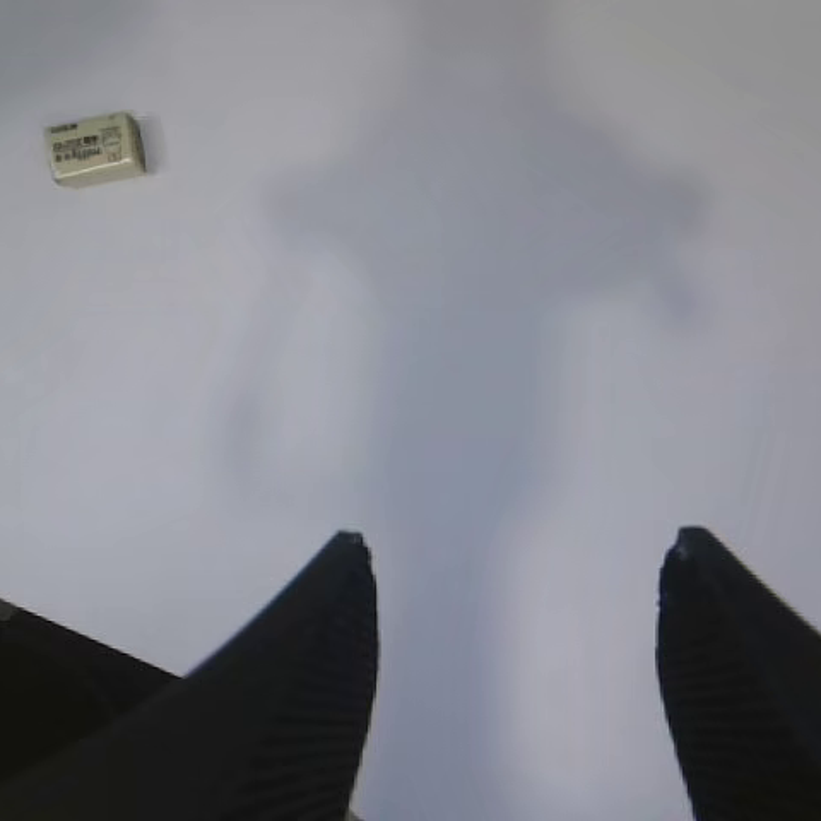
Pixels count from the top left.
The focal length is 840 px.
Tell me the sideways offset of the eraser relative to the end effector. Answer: left by 15.6 cm
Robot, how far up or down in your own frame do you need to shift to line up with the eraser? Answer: up by 1.9 cm
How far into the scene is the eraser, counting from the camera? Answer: around 32.7 cm
